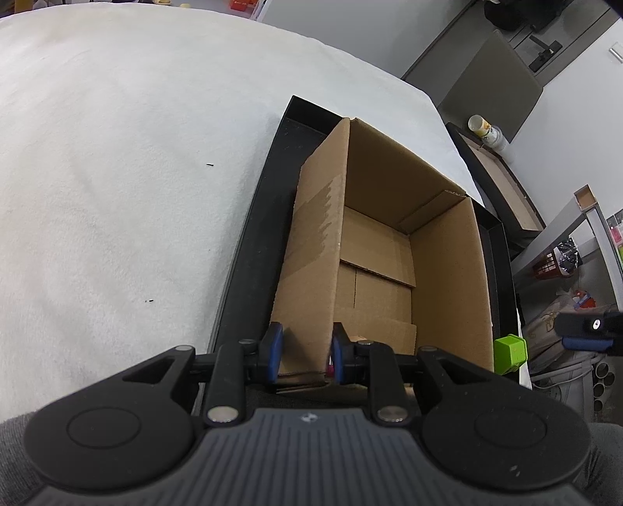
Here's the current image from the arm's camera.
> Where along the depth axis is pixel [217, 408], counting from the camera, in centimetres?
6.1 cm from the camera.
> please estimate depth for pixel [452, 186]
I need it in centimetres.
I'd estimate 25.2 cm.
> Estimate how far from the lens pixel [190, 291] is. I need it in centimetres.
I'd say 20.0 cm.
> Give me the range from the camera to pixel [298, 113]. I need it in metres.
About 0.327 m.
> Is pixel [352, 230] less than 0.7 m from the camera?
Yes.
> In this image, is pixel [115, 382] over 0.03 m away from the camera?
Yes.
